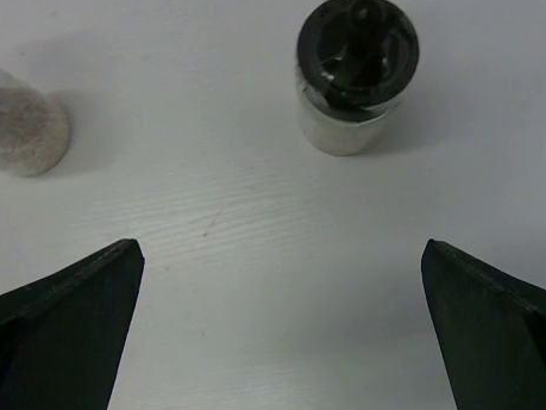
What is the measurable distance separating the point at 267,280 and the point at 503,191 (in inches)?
6.91

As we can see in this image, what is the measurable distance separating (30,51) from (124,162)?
11.9cm

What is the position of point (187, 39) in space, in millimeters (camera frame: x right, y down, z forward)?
(-65, -125, 350)

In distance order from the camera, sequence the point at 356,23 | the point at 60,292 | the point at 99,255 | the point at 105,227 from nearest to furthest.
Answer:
the point at 60,292
the point at 99,255
the point at 356,23
the point at 105,227

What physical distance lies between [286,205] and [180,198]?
76 millimetres

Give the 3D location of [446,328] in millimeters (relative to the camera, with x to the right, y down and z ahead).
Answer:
(47, 33, 126)

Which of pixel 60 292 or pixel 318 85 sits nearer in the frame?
pixel 60 292

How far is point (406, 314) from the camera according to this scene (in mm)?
318

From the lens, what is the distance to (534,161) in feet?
1.06

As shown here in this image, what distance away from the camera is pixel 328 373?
0.32 meters

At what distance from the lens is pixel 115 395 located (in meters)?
0.33

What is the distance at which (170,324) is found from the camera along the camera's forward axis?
329mm

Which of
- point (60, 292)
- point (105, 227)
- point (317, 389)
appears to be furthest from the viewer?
point (105, 227)

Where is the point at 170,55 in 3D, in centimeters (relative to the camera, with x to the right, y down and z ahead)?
(-7.7, -11.3, 35.0)

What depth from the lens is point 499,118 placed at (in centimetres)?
32.7

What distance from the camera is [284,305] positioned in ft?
1.06

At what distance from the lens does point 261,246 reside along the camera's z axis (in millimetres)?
330

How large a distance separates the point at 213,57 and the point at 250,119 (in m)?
0.06

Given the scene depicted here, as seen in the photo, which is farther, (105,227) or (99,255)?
(105,227)

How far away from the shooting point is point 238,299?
32.7cm

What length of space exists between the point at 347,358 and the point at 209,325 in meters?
0.10

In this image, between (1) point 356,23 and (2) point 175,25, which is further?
(2) point 175,25
